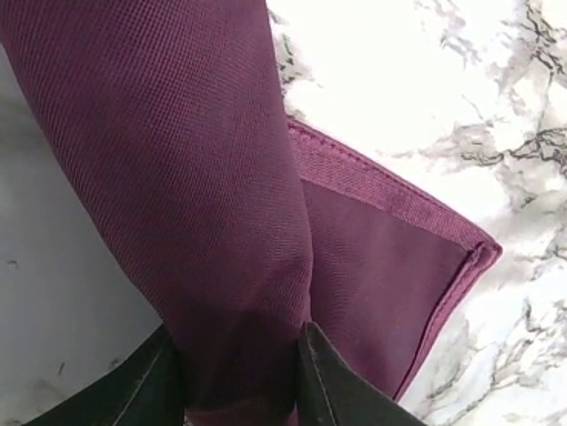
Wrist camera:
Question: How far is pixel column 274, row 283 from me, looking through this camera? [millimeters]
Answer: 130 millimeters

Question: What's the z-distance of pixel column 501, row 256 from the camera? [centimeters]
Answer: 22.5 centimeters

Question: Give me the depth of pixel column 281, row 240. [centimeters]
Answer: 13.0 centimeters

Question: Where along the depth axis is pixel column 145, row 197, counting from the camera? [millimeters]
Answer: 111 millimeters

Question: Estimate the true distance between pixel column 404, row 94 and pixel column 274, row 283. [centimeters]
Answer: 6.5 centimeters

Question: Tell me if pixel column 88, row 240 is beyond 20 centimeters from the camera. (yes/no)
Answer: no

